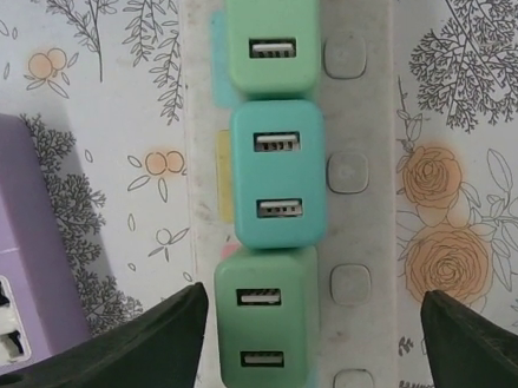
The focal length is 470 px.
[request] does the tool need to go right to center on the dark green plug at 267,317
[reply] no
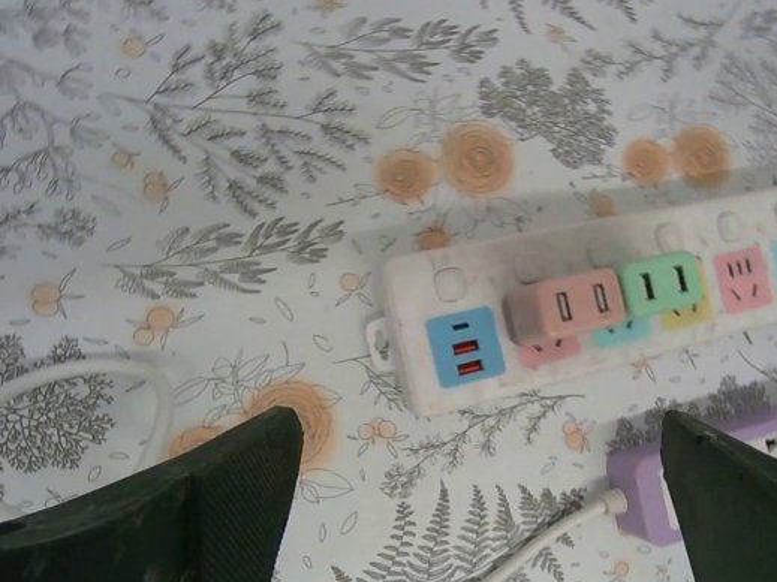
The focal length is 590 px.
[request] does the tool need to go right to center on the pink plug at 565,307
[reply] yes
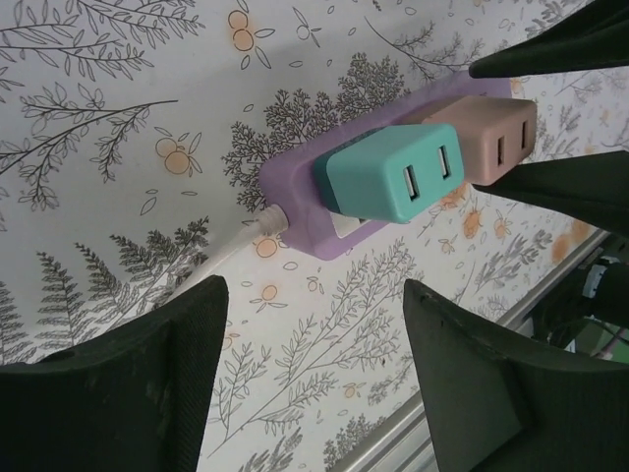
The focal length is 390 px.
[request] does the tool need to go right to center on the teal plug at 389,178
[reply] yes
